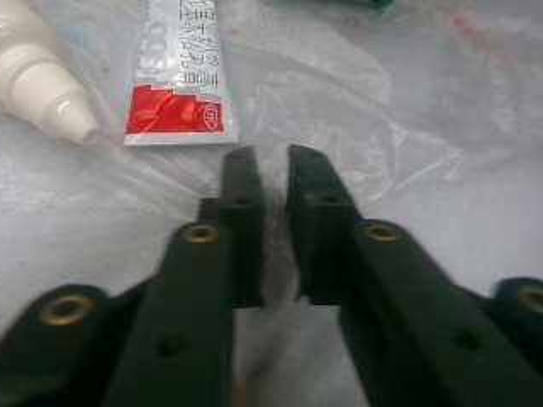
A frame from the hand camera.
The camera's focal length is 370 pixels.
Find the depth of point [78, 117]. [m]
0.098

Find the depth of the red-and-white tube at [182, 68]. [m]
0.118

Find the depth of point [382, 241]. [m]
0.068

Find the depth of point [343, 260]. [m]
0.075

